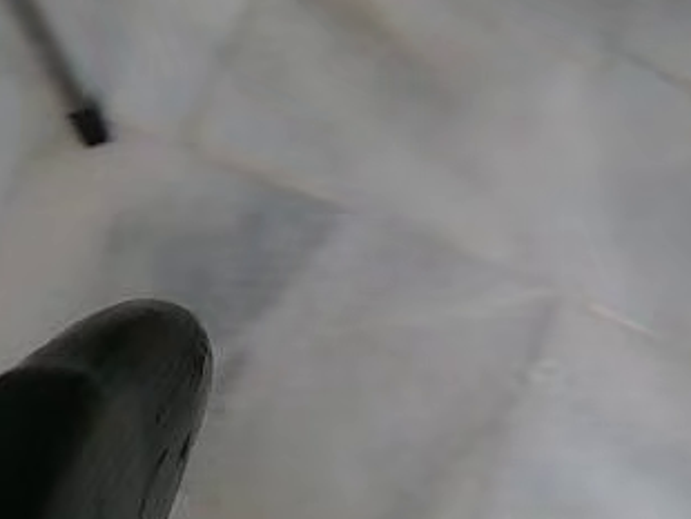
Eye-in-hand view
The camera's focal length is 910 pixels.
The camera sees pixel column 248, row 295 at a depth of 67.5 centimeters.
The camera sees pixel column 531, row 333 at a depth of 64.8 centimeters.
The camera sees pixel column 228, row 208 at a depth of 69.1 centimeters.
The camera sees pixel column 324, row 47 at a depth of 71.8 centimeters.
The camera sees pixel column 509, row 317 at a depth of 65.2 centimeters.
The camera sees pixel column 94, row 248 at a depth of 70.0 centimeters.
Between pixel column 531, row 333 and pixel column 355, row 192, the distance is 16.8 centimeters.
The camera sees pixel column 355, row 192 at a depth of 68.4 centimeters.
